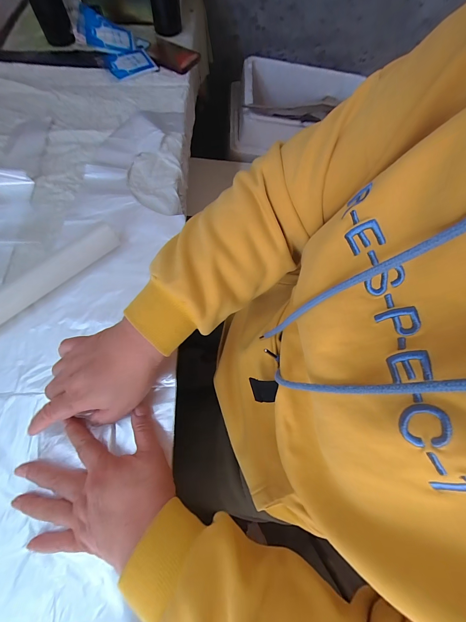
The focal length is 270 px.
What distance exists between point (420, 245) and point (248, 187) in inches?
6.83

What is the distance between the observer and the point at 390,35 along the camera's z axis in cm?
79.9

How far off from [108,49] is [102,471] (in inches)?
28.66

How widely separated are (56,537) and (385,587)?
0.969 feet

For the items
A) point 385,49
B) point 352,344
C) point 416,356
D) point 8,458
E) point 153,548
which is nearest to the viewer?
point 416,356

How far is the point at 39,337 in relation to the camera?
1.155ft

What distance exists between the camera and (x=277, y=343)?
0.31m

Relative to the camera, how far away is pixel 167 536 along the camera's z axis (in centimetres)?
22.1

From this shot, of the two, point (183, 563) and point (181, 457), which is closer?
point (183, 563)

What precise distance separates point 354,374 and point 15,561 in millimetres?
372

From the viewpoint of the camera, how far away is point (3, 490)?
11.37 inches

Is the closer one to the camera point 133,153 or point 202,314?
point 202,314

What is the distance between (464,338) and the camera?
0.14m

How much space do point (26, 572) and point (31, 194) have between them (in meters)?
0.49

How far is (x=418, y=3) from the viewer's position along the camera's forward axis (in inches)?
28.98

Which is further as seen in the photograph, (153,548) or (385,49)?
(385,49)

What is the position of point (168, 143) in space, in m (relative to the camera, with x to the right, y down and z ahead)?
(-0.114, -0.299, 0.481)

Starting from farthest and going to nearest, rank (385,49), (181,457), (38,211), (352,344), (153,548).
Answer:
(385,49)
(38,211)
(181,457)
(153,548)
(352,344)

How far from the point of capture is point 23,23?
0.61 metres

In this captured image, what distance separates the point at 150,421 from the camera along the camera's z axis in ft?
1.01

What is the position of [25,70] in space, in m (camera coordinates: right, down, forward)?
(-0.398, -0.460, 0.516)

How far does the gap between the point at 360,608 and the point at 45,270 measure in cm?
48.9

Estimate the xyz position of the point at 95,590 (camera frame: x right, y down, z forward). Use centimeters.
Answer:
(-13.4, 27.2, 26.3)
